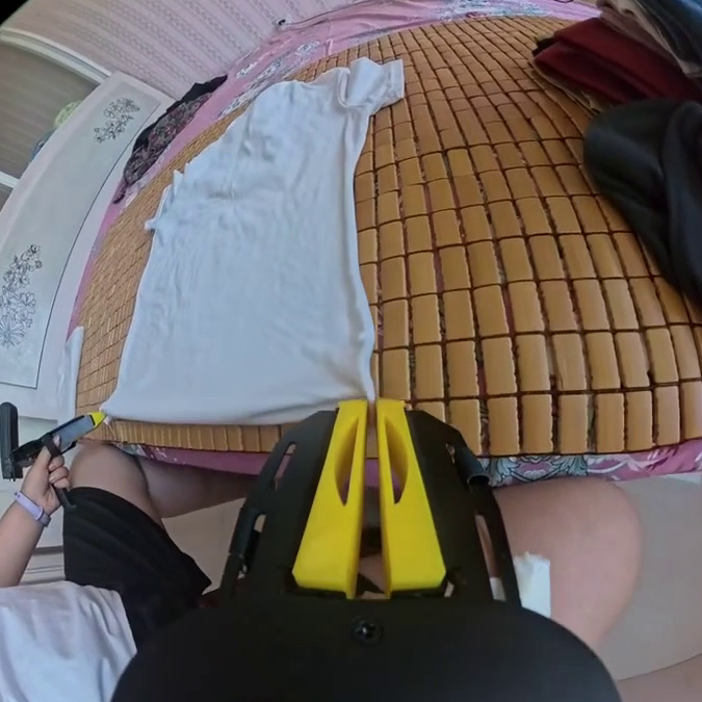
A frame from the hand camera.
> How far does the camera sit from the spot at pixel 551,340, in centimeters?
The camera is 19.6 centimeters from the spot at pixel 551,340.
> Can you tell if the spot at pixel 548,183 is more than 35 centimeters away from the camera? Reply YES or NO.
NO
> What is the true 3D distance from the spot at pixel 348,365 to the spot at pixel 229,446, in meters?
Estimated: 0.181 meters.
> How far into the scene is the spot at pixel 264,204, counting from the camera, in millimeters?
I'd say 411 millimeters.
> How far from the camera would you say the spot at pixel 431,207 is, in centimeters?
I'd say 27.9 centimeters.
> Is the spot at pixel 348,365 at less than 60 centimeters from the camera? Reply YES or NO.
YES
